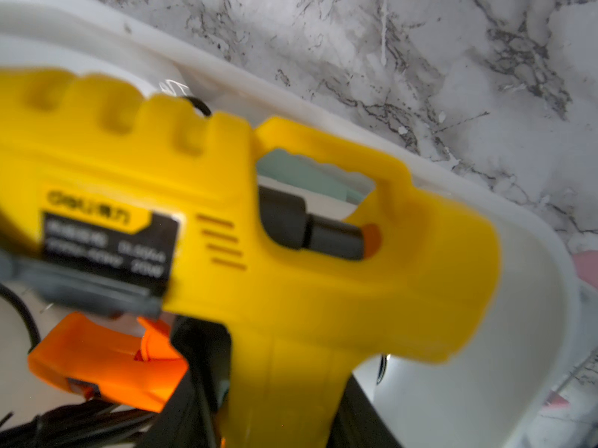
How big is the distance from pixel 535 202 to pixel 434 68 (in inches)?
4.04

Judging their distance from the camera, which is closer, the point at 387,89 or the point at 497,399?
the point at 497,399

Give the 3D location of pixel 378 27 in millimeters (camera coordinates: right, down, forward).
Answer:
(40, -96, 136)

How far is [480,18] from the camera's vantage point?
14.6cm

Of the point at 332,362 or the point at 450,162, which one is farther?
the point at 450,162

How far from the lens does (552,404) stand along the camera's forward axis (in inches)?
8.42

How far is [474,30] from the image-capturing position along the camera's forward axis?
5.78 inches

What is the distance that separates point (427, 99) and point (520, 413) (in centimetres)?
14.1

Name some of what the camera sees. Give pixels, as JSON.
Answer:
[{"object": "yellow hot melt glue gun", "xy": [266, 217]}, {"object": "white storage box", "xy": [530, 310]}, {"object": "orange glue gun", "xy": [102, 360]}]

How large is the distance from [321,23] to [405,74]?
52 mm

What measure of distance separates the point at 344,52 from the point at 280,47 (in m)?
0.03

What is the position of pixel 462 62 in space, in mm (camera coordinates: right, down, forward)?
(88, -83, 149)

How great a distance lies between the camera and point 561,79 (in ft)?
0.54

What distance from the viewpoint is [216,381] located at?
0.07 m

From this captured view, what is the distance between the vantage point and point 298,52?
0.13 meters

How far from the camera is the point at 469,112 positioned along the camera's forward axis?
0.15m

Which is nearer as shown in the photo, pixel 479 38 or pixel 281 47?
pixel 281 47

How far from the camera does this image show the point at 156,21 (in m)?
0.11
